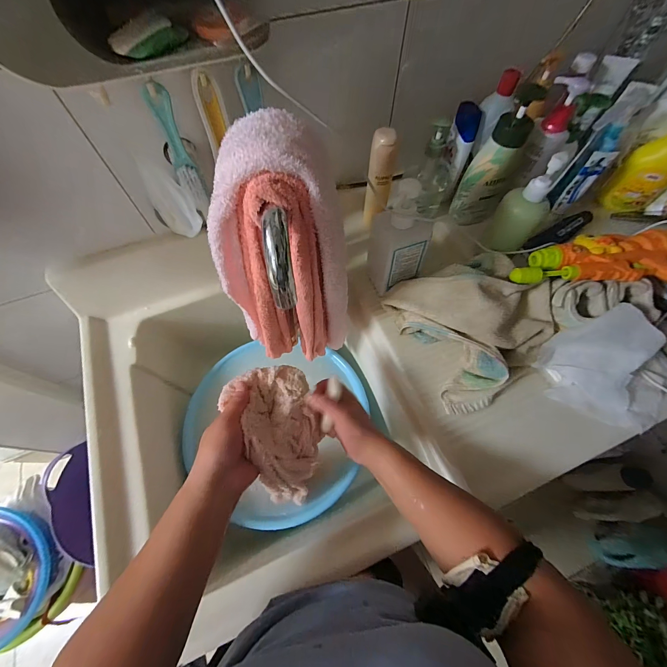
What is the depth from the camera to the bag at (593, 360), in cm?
42.8
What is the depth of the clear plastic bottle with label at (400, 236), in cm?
48.2
